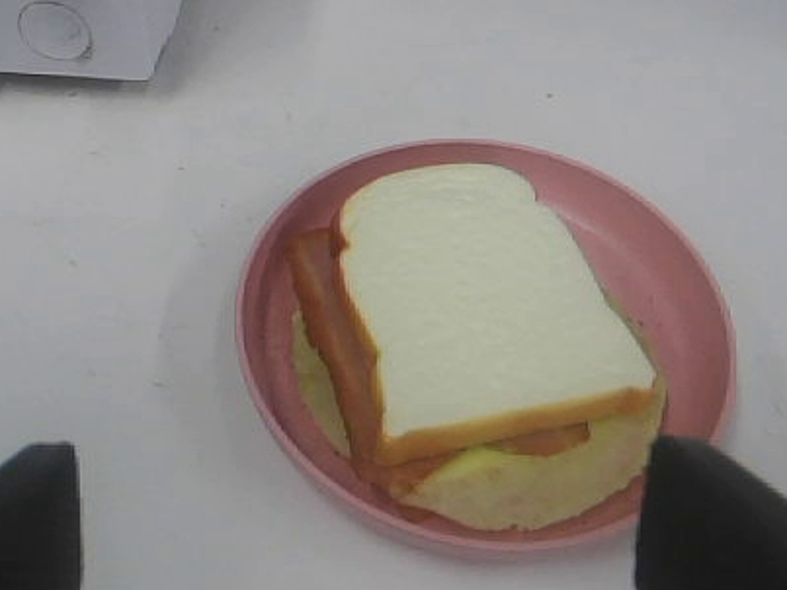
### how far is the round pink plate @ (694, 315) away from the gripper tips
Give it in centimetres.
33.8

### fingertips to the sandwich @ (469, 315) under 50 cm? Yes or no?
yes

